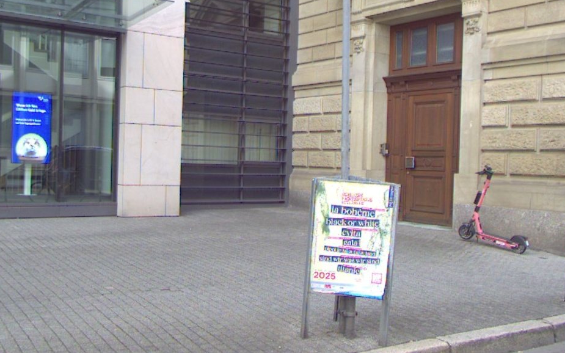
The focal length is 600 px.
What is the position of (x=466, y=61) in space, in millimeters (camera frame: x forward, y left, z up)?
(10940, -3159, 1917)

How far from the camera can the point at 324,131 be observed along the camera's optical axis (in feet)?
44.5

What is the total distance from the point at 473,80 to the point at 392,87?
2.25 m

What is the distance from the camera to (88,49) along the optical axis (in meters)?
30.7

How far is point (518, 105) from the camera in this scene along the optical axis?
34.1 ft

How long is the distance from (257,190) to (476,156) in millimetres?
5098

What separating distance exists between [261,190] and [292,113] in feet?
6.26

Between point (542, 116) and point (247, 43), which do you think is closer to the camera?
point (542, 116)

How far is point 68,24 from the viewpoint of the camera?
10.4 meters

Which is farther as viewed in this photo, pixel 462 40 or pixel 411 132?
pixel 411 132

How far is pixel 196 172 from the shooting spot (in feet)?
43.2

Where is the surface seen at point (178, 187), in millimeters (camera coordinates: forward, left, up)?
(12887, 2287, -224)

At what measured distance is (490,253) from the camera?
921 centimetres

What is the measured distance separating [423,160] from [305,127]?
2.90 metres

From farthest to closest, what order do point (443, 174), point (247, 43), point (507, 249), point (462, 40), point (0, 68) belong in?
point (0, 68) → point (247, 43) → point (443, 174) → point (462, 40) → point (507, 249)

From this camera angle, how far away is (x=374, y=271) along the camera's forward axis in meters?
7.11

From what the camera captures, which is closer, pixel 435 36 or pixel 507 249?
pixel 507 249

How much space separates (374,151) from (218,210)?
3.51 m

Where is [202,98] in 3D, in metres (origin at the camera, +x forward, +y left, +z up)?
(13.09, 1.77, 1.65)

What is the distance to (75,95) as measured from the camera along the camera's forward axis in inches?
1185

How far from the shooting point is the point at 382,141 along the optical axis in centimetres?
1299

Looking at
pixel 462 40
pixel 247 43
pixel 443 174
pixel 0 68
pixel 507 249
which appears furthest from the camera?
pixel 0 68

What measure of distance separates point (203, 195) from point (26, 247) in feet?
19.8
